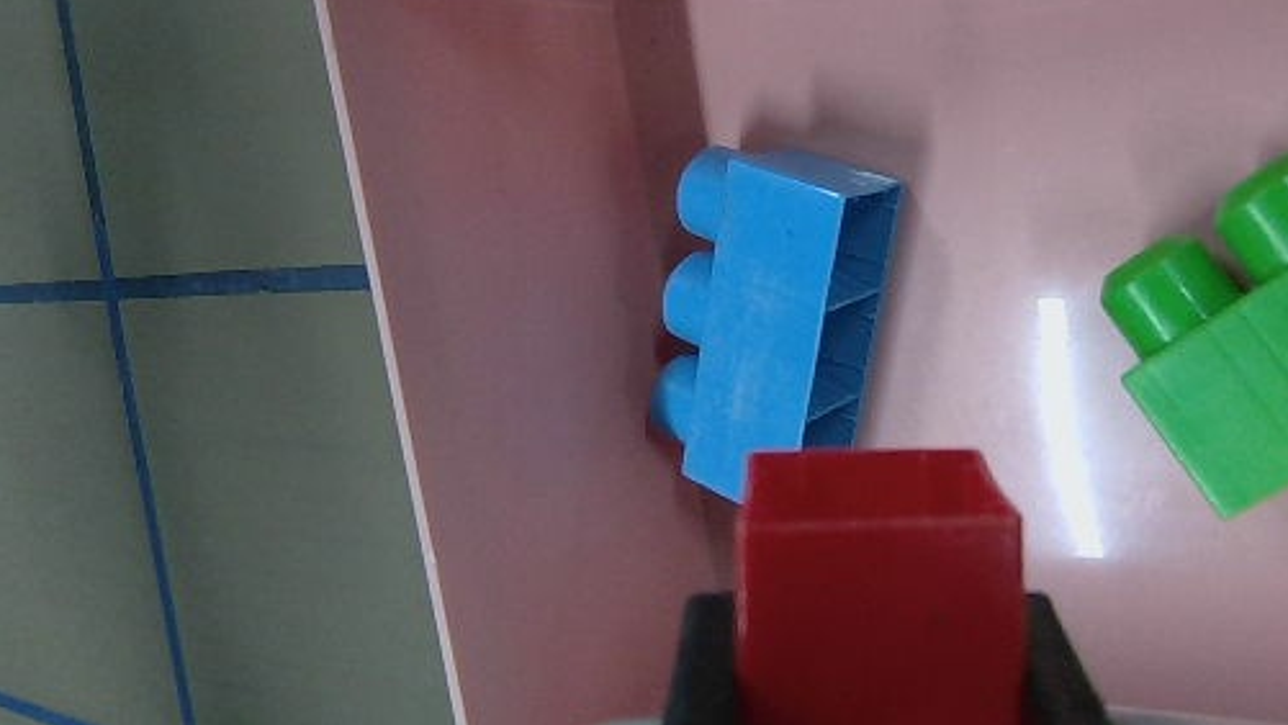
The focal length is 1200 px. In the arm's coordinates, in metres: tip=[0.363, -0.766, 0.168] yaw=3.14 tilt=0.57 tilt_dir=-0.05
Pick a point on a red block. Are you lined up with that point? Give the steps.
Red block: pixel (880, 651)
Going straight down, the gripper lands at: (867, 664)
Gap right in the picture ≈ 0.013 m
Gap up in the picture ≈ 0.013 m
Picture right, in the arm's axes = (cos(yaw), sin(yaw)) = (cos(3.14), sin(3.14)) = (-1.000, 0.002)
Picture up, in the arm's axes = (-sin(yaw), cos(yaw)) = (-0.002, -1.000)
Move = gap right × picture right + gap up × picture up = 0.013 × (-1.000, 0.002) + 0.013 × (-0.002, -1.000) = (-0.013, -0.013) m
Target = tip + move = (0.363, -0.766) + (-0.013, -0.013) = (0.350, -0.779) m
Distance to move = √((-0.013)² + (-0.013)²) = 0.018 m
Lined up (within 0.02 m)? 0.018 < 0.02, so yes
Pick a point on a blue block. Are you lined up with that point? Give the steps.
Blue block: pixel (777, 304)
Going straight down, the gripper lands at: (867, 664)
Gap right in the picture ≈ -0.098 m
Gap up in the picture ≈ 0.026 m
Picture right, in the arm's axes = (cos(yaw), sin(yaw)) = (cos(3.14), sin(3.14)) = (-1.000, 0.002)
Picture up, in the arm's axes = (-sin(yaw), cos(yaw)) = (-0.002, -1.000)
Move = gap right × picture right + gap up × picture up = -0.098 × (-1.000, 0.002) + 0.026 × (-0.002, -1.000) = (0.098, -0.026) m
Target = tip + move = (0.363, -0.766) + (0.098, -0.026) = (0.461, -0.792) m
Distance to move = √(0.098² + (-0.026)²) = 0.101 m
Lined up (within 0.02 m)? 0.101 ≥ 0.02, so no
